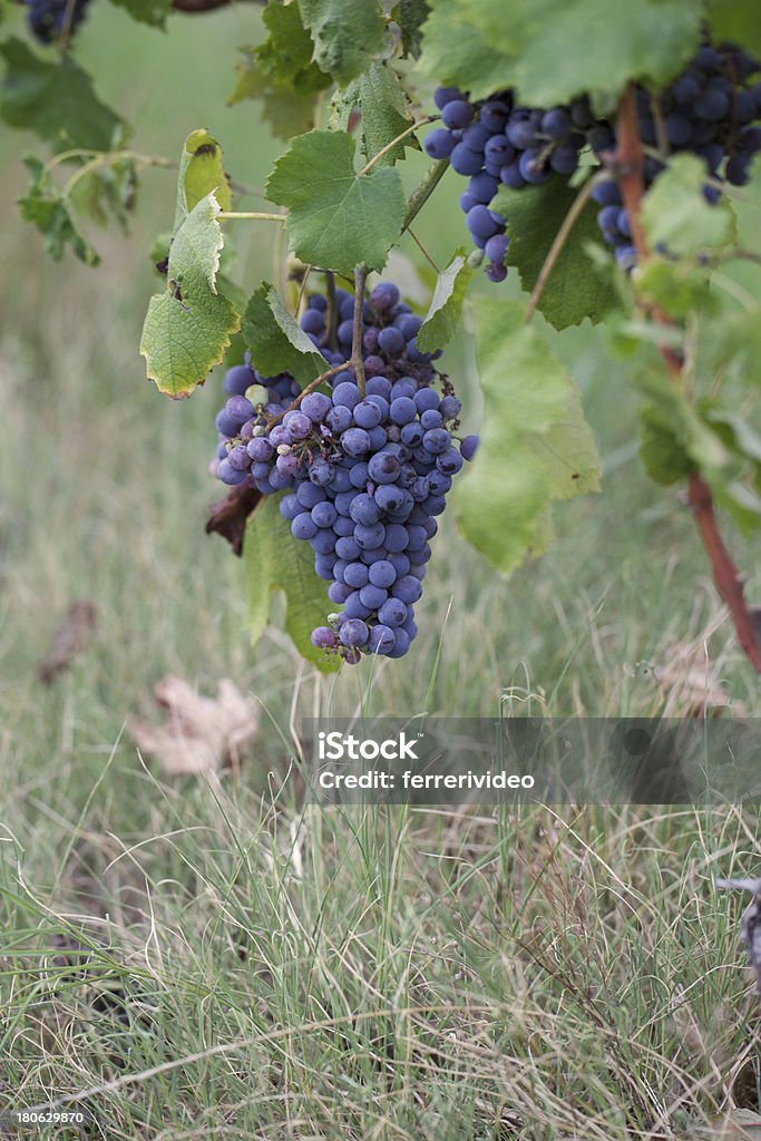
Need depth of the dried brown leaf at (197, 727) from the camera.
Estimated at 132.9 centimetres.
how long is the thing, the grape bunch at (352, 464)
I'd put the grape bunch at (352, 464) at 19.8 centimetres.
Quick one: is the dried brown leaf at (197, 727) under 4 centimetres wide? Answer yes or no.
No.
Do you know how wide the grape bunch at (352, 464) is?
It's about 13.9 centimetres across.
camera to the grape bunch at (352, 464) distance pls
The grape bunch at (352, 464) sits about 92.0 centimetres away.
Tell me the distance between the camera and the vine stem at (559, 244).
Estimated at 77.7 centimetres.
